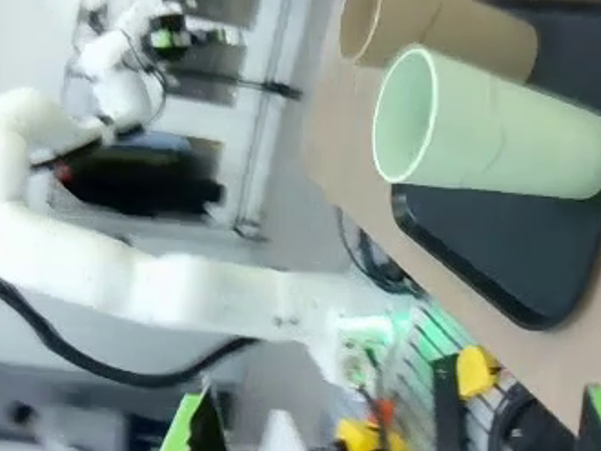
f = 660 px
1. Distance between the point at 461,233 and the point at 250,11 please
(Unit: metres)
Around 3.782 metres, point to point.
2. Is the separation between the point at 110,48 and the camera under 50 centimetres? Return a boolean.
false
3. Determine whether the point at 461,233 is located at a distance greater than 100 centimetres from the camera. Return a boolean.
false
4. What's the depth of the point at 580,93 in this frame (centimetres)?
46.7 centimetres or so.
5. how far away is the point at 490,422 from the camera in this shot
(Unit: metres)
Maybe 0.754 metres.
